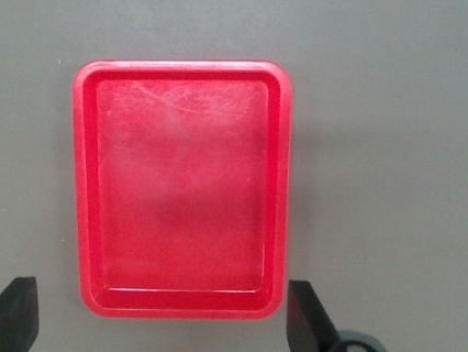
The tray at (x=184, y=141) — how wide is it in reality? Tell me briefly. Somewhere near 26.6 centimeters.
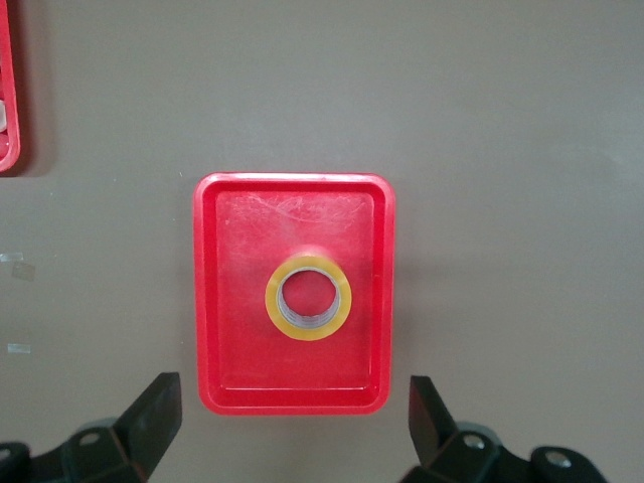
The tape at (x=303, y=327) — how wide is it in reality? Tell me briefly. Somewhere near 11.2 centimeters.
